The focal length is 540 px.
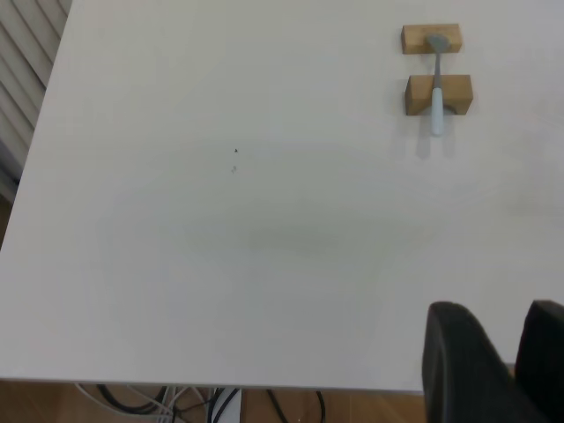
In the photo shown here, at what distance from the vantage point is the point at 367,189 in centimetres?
52.6

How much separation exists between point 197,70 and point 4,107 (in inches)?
13.07

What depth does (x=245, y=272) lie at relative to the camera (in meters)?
0.492

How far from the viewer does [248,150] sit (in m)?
0.550

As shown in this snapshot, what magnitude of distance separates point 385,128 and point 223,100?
0.174m

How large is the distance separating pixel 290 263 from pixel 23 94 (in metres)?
0.521

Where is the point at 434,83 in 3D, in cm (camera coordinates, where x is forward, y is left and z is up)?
(54.1, -14.6, 13.5)

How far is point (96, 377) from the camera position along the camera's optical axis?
457mm

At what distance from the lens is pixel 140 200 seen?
52.9cm

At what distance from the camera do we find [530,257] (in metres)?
0.489

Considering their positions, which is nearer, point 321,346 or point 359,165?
point 321,346

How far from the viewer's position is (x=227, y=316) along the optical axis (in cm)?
47.4

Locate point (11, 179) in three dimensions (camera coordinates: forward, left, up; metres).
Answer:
(0.826, 0.418, 0.059)

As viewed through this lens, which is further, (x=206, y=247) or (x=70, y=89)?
(x=70, y=89)

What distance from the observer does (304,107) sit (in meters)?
0.571

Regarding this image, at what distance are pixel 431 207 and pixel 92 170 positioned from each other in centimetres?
33.5

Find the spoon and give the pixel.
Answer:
(436, 96)

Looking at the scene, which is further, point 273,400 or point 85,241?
point 273,400
